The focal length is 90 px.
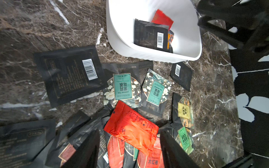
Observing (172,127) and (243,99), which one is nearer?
(172,127)

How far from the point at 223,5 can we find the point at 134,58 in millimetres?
149

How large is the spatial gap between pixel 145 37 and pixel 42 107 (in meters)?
0.22

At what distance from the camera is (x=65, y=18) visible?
0.16 m

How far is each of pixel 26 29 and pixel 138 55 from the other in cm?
17.8

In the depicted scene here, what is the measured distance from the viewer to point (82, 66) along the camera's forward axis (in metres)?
0.16

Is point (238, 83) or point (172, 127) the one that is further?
point (238, 83)

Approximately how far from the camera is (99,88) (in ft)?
0.56

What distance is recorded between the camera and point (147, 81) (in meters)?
0.22

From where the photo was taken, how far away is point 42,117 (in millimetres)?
134

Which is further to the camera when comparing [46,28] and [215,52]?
[215,52]

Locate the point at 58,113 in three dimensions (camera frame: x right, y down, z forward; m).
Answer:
(-0.111, 0.045, 0.142)

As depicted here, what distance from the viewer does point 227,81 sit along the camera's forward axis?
0.46m

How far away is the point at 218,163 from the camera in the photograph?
0.33m

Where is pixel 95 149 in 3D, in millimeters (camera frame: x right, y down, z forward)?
(-28, 48, 72)

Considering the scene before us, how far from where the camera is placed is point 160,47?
0.728 ft

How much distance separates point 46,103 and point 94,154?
4.74 inches
